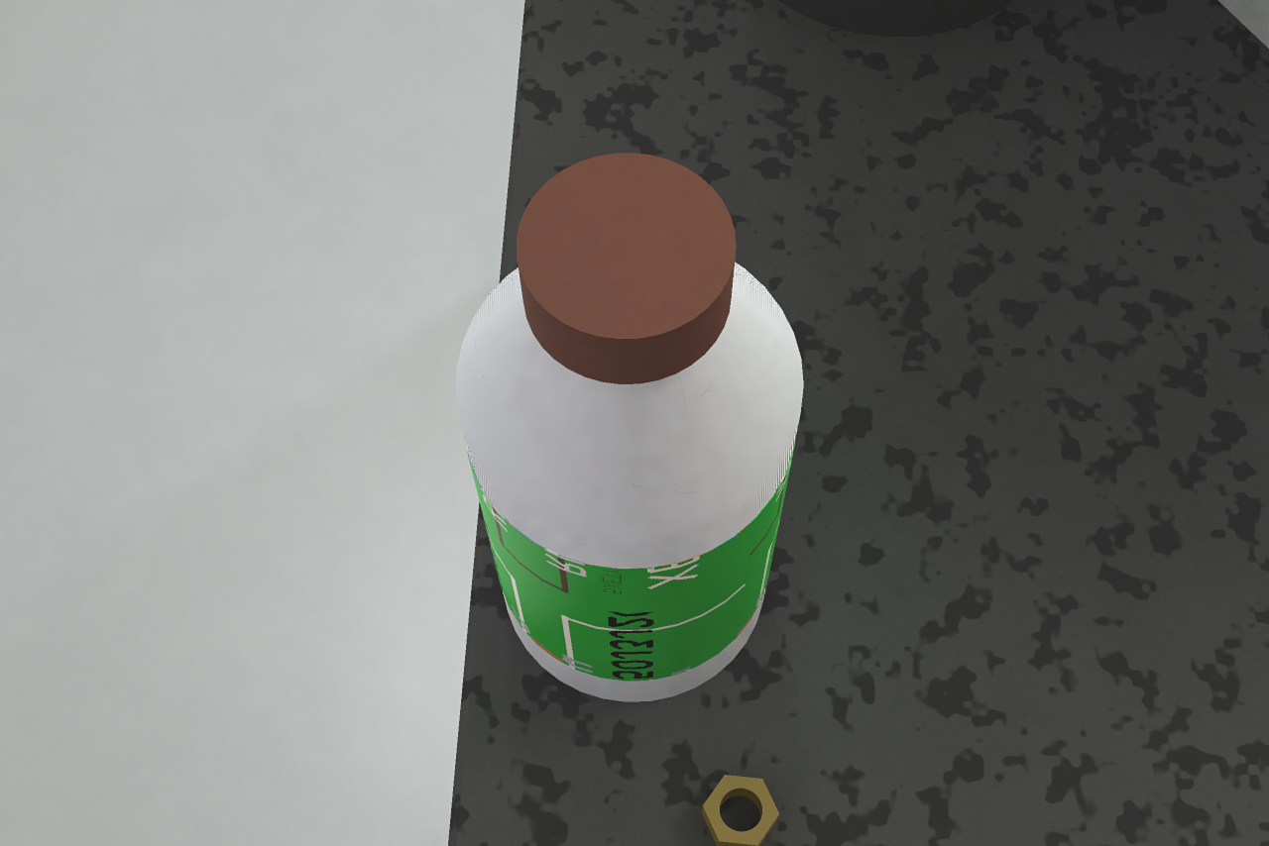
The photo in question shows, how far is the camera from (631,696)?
1.018 ft

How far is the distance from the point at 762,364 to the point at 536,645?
97 mm

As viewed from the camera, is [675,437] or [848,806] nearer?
[675,437]

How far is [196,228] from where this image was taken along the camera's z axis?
52.41 inches

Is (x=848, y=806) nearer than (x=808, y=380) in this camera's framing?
Yes

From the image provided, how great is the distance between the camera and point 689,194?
21.3cm

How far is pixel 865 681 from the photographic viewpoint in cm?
31.5

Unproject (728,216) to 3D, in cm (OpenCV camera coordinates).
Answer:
(1.3, -2.8, 21.2)

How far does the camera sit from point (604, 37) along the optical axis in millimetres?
389

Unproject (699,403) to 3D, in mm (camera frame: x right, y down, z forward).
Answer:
(9, -3, 223)

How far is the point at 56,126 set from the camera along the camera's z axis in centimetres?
138.0

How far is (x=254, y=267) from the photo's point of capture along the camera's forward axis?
1.313 m

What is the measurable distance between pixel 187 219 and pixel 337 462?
276 mm

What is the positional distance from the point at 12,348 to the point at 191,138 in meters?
0.246

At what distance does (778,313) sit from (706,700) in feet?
0.328

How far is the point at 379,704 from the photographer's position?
1145 mm
